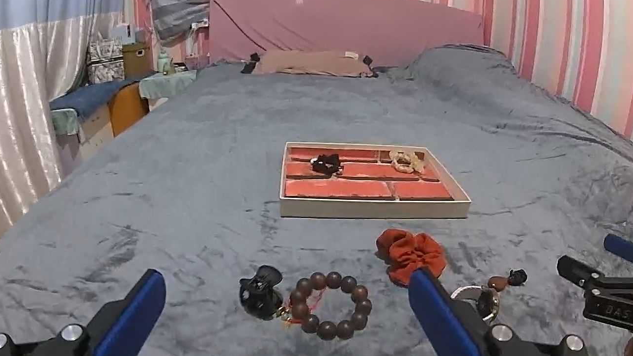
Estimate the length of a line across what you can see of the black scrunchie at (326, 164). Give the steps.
Real span ≈ 6.6 cm
Edge pixels: (311, 169), (341, 162)
Span in the image = √((341 − 311)² + (169 − 162)²) = 31 px
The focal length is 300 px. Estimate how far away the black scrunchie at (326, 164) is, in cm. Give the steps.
Distance from the camera = focal length × real span ÷ span in the image = 300 × 6.6 ÷ 31 = 63.9 cm
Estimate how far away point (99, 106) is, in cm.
157.3
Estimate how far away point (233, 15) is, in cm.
182.3
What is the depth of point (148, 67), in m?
2.039
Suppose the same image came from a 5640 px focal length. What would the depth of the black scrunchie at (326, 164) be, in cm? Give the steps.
Distance from the camera = focal length × real span ÷ span in the image = 5640 × 6.6 ÷ 31 = 1200.8 cm
